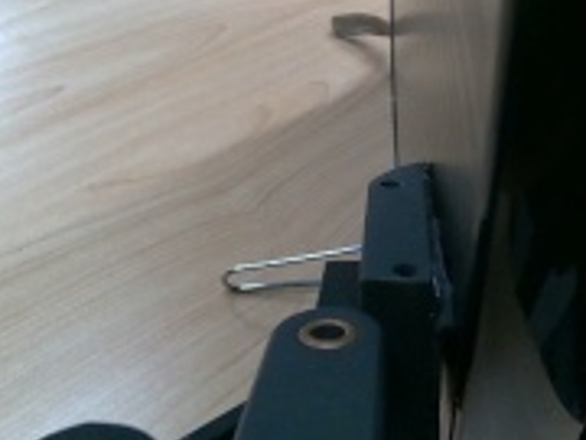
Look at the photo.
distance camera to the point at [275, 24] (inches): 16
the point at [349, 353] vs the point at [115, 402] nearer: point at [349, 353]
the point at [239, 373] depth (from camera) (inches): 11
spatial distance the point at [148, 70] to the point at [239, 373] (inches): 7
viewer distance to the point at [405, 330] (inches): 3
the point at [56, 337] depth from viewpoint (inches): 11
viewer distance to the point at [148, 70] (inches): 14
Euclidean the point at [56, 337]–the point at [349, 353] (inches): 8
